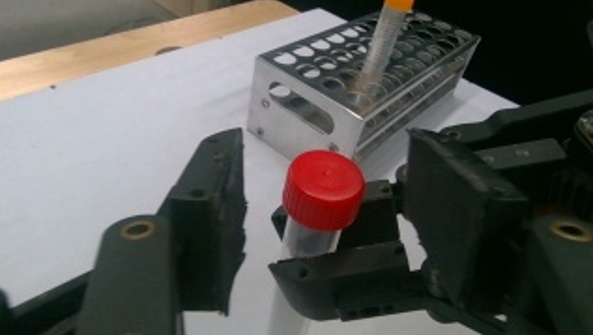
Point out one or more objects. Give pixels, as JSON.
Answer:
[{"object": "clear red-capped plastic tube", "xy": [313, 240]}]

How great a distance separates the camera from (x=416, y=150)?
101mm

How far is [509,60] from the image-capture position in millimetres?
940

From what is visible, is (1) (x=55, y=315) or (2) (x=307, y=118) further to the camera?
(2) (x=307, y=118)

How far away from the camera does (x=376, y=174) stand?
13.80 inches

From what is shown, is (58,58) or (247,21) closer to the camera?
(58,58)

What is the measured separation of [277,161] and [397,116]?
10.7 cm

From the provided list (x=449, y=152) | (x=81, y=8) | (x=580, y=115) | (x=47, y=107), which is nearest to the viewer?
(x=449, y=152)

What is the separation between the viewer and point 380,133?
1.074 ft

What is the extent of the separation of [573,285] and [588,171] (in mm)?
82

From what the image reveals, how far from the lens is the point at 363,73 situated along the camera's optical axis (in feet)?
1.06

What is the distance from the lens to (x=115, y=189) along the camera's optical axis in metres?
0.29

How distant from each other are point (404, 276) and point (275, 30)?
46.9 centimetres

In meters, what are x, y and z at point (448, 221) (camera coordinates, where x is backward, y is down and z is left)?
(-0.086, 0.011, -0.032)

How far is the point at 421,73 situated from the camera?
13.46 inches

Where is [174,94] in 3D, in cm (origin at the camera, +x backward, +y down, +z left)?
(-38.3, -7.0, 11.6)

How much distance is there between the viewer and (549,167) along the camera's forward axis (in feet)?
0.41

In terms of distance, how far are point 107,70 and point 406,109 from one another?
288 millimetres
